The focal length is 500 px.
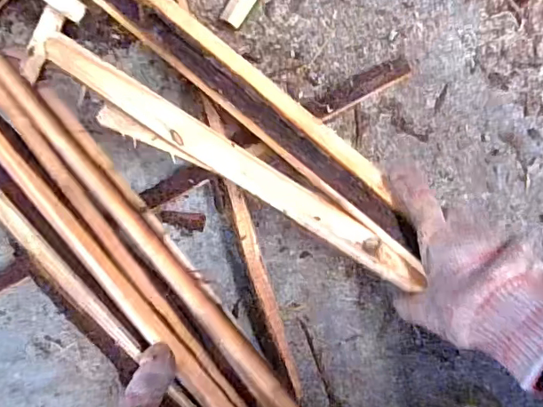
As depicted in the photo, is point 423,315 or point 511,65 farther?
point 511,65

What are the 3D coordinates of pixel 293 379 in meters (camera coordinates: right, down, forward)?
(0.020, 0.152, 0.429)

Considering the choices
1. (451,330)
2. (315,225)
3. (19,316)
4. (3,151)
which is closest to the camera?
(451,330)

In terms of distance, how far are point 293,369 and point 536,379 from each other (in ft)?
0.654

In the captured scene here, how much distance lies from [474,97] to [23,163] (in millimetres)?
387

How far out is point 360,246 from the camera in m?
0.381

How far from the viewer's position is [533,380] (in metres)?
0.298

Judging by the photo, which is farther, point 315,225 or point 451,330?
point 315,225

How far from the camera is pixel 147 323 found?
41.0 cm

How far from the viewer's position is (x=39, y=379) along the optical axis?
49.4 centimetres

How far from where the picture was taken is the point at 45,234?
0.419 m

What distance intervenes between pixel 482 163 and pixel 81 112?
15.16 inches

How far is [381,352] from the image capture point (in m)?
0.430

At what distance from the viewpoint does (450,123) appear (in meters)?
0.435

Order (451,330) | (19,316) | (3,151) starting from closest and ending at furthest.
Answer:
(451,330), (3,151), (19,316)

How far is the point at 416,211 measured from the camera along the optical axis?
14.34 inches

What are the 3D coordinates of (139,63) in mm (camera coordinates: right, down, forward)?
(-128, -136, 505)

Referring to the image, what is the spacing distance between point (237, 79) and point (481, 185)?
224 mm

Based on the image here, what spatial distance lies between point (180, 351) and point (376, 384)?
6.67 inches

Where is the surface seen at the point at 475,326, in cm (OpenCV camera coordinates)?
(13.6, 8.2, 32.6)

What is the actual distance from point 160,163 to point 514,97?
32.6cm

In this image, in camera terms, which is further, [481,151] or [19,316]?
[19,316]

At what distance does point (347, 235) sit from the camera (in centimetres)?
38.4
